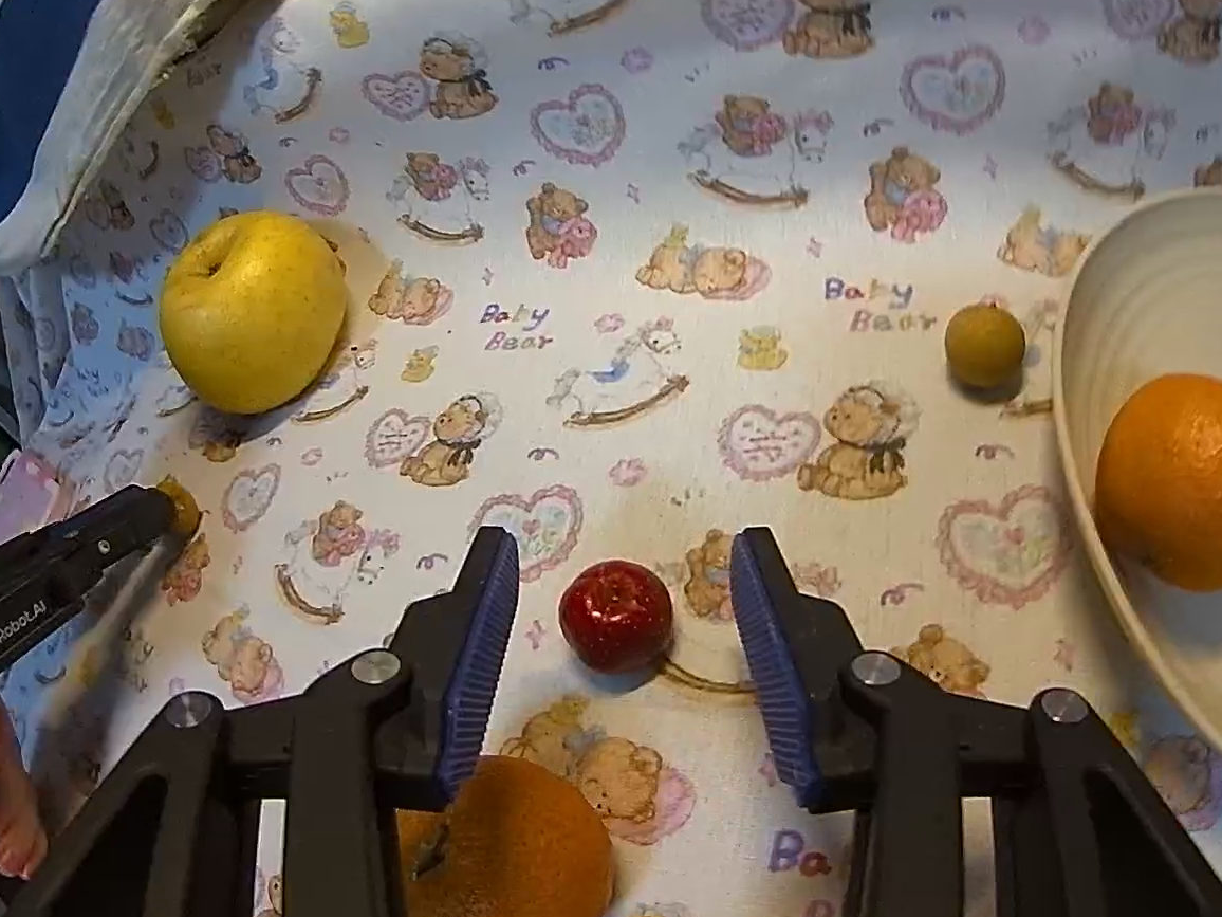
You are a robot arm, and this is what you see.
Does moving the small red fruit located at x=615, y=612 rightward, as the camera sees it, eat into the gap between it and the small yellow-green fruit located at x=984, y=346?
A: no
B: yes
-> B
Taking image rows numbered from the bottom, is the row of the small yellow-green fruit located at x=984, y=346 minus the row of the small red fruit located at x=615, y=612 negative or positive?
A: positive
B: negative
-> A
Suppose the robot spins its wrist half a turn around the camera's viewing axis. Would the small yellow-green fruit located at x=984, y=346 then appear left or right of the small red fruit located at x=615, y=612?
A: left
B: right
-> A
